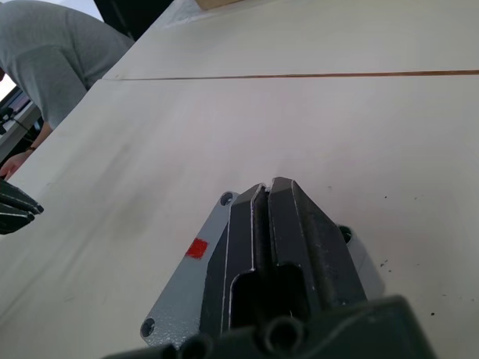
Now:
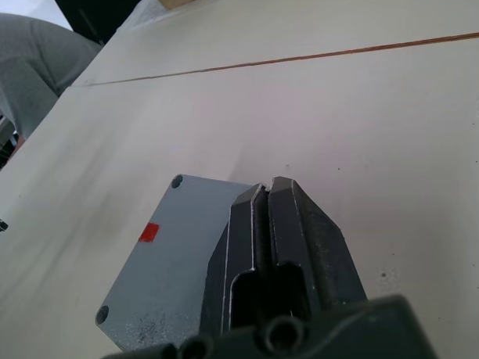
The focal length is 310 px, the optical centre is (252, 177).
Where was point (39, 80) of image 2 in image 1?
[69, 69]
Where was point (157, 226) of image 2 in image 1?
[206, 243]
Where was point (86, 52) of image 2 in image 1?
[116, 44]
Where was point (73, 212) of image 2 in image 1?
[102, 207]
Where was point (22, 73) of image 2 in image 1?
[53, 61]
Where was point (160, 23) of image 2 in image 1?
[195, 24]
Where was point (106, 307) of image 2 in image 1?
[151, 320]
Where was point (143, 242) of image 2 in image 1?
[190, 257]
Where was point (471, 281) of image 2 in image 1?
out of view
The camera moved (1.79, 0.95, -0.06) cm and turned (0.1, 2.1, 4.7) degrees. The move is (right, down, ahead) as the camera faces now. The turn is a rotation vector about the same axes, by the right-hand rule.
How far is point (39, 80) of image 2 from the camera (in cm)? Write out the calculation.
In image 1: (69, 69)
Lens distortion: small
Without the rotation = (69, 69) rotated by (-0.1, -2.1, -4.7) degrees = (45, 83)
Disparity in x = 45 - 39 = 6 px, too small to triangulate
Depth ≈ 83.3 cm
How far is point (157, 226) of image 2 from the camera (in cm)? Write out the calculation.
In image 1: (206, 243)
Lens distortion: small
Without the rotation = (206, 243) rotated by (-0.1, -2.1, -4.7) degrees = (200, 248)
Disparity in x = 200 - 157 = 43 px
Pixels from centre = 200 - 252 = -52 px
Depth = (focal length * move right - pixels from centre * move ahead) / disparity = (310 * 1.79 - (-52) * (-0.06)) / 43 = (554.9 - 3.12) / 43 = 551.78 / 43 = 12.8 cm
